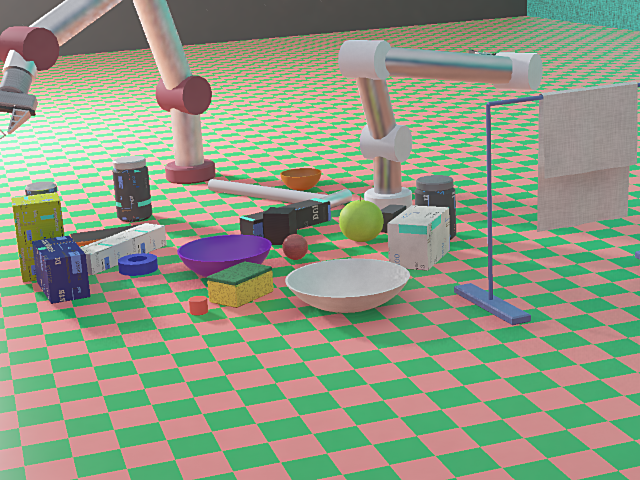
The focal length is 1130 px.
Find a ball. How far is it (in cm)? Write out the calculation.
Position in the image: (295, 247)
Endpoints: (282, 247), (307, 247)
Size in the image = 307 - 282 = 25 px
Real size ≈ 4.1 cm
Distance from the camera = focal length * real size / size in the image = 1130 * 4.1 / 25 = 185.3 cm
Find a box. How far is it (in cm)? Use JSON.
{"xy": [419, 237], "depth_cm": 177.0}
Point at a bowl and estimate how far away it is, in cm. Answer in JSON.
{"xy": [347, 284], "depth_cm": 170.5}
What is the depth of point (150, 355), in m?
1.493
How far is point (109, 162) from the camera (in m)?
2.738
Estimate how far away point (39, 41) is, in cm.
221.1
